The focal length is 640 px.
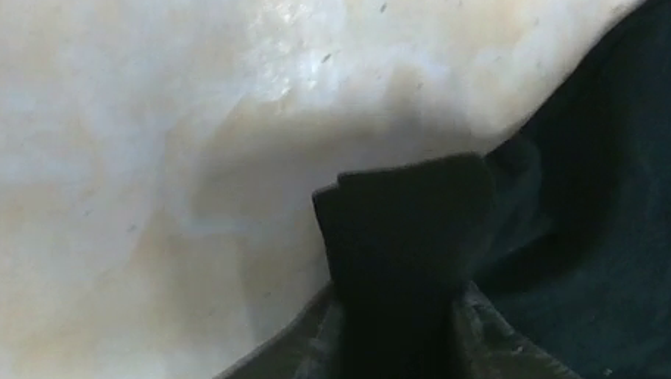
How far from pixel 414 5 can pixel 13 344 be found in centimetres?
11.6

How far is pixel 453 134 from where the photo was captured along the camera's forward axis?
0.562 ft

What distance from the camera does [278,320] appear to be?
164mm

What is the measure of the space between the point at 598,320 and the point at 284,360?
152 mm

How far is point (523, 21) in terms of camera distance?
6.73 inches

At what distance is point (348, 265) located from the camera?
0.14 metres

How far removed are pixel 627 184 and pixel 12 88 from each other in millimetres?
168

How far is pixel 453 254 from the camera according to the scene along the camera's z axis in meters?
0.15

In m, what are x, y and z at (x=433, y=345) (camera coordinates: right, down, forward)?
(0.023, 0.037, 0.149)

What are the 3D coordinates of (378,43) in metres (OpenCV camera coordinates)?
(0.011, -0.035, 0.153)

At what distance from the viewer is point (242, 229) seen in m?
0.15

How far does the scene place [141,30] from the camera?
129 millimetres

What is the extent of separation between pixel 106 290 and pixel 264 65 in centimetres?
5.9

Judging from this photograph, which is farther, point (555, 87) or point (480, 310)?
point (555, 87)

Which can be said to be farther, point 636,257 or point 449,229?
point 636,257

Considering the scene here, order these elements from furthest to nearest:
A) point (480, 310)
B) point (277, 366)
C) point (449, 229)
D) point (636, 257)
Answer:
point (636, 257) > point (449, 229) > point (480, 310) > point (277, 366)

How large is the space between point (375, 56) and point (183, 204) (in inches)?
2.23

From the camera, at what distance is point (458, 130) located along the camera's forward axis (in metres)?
0.17

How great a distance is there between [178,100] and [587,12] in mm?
120

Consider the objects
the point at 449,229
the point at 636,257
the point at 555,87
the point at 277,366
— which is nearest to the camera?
the point at 277,366

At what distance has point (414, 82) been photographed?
161 mm

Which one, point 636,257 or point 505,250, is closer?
point 505,250

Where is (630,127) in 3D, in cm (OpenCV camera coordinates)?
(9.2, -2.0, 19.1)
